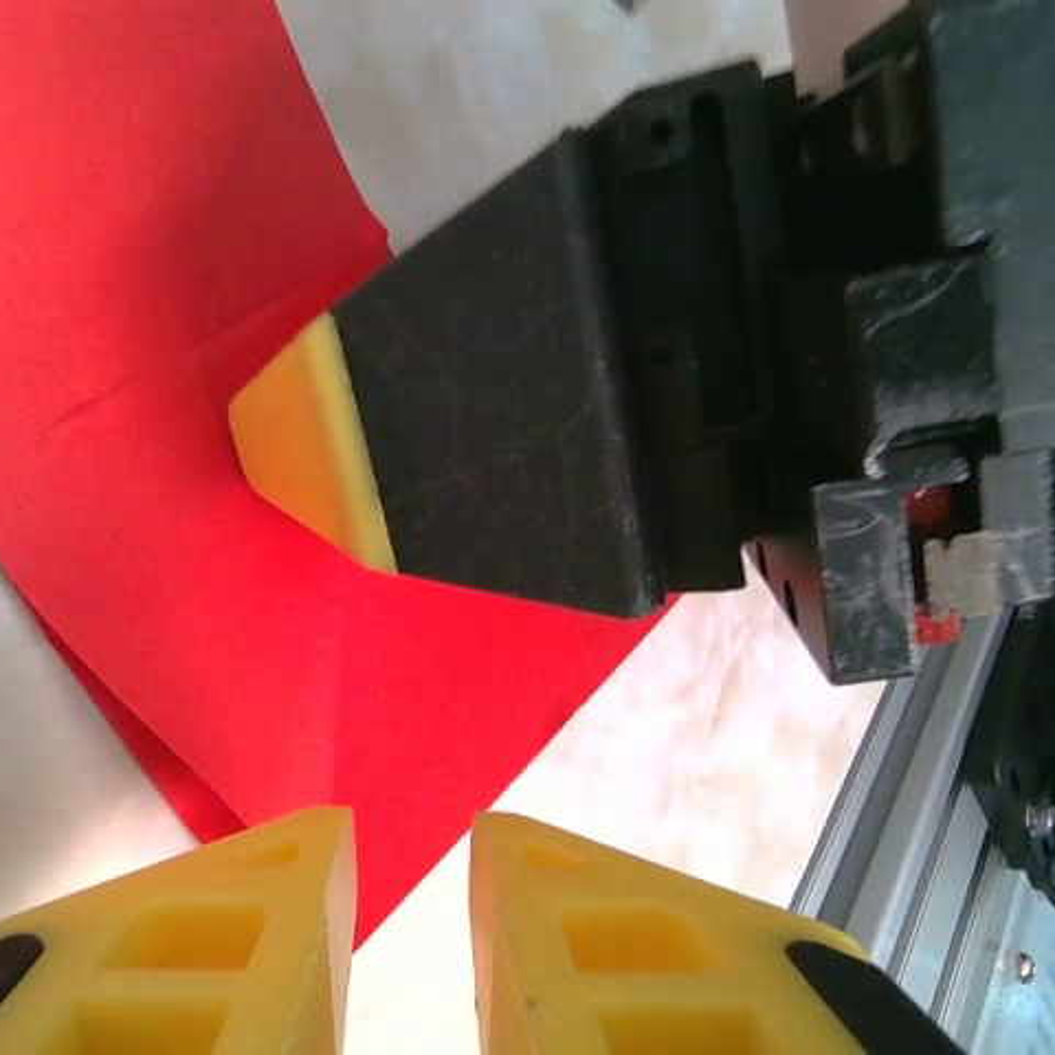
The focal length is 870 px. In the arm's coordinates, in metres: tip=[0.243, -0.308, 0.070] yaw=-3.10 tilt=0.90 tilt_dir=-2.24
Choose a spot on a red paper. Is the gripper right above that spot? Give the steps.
Red paper: pixel (62, 214)
Going straight down, the gripper lands at: (194, 801)
Gap right in the picture ≈ -0.027 m
Gap up in the picture ≈ 0.089 m
Picture right, in the arm's axes = (cos(yaw), sin(yaw)) = (cos(-3.10), sin(-3.10)) = (-0.999, -0.042)
Picture up, in the arm's axes = (-sin(yaw), cos(yaw)) = (0.042, -0.999)
Move = gap right · picture right + gap up · picture up = -0.027 · (-0.999, -0.042) + 0.089 · (0.042, -0.999) = (0.031, -0.088) m
New position = tip + move = (0.243, -0.308) + (0.031, -0.088) = (0.274, -0.396) m
Length of the move = √(0.031² + (-0.088)²) = 0.093 m
Lined up (within 0.02 m)? 0.093 ≥ 0.02, so no
